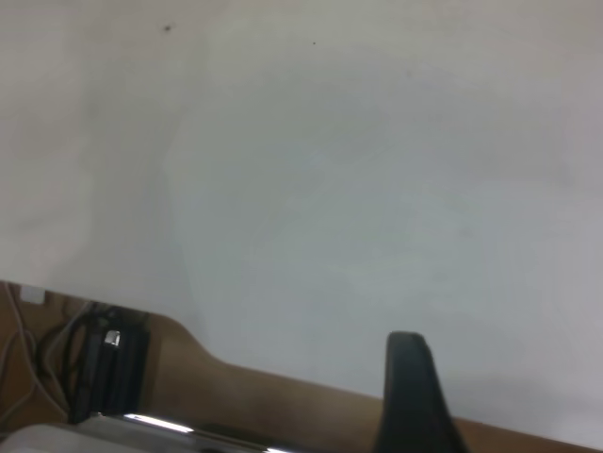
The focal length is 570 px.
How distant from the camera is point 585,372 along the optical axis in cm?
40.8

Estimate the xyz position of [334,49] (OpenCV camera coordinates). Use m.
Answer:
(0.032, -0.154, 0.488)

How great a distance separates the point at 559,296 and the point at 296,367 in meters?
0.200

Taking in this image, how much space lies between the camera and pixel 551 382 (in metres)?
0.409

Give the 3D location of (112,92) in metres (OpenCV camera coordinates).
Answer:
(-0.160, -0.122, 0.504)

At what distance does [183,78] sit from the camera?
19.64 inches

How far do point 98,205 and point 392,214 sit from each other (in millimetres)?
244

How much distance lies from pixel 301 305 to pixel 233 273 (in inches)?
2.40

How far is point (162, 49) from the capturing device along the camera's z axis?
507mm

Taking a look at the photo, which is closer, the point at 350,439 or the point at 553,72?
the point at 553,72

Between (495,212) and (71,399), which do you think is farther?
(71,399)

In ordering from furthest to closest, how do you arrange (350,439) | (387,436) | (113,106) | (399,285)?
(350,439), (113,106), (399,285), (387,436)

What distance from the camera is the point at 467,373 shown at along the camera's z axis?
41.8 centimetres

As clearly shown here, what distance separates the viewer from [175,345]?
139.4cm

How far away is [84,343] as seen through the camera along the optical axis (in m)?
1.416

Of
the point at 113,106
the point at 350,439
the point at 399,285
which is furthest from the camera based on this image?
the point at 350,439

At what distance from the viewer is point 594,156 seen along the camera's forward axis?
0.440 m

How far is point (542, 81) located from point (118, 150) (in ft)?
1.154

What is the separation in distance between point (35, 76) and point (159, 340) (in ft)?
3.208

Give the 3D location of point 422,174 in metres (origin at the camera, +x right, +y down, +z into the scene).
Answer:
(0.100, -0.045, 0.454)

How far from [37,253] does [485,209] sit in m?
0.365

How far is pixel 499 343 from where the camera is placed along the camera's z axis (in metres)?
0.419

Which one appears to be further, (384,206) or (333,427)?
(333,427)
